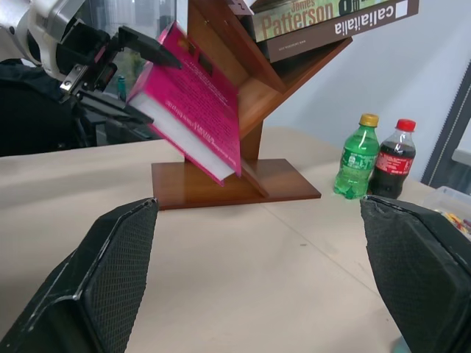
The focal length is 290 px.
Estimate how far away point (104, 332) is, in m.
0.063
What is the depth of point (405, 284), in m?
0.073
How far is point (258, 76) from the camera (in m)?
0.512
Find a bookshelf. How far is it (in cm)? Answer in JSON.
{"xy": [268, 180], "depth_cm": 57.5}
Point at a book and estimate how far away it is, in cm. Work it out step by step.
Location: (287, 45)
Edges: (337, 18), (344, 38)
Size in pixels = sqrt((344 - 337)^2 + (38 - 18)^2) = 21 px
Real size: about 2.9 cm
Depth = focal length * real size / size in pixels = 290 * 2.9 / 21 = 40.0 cm
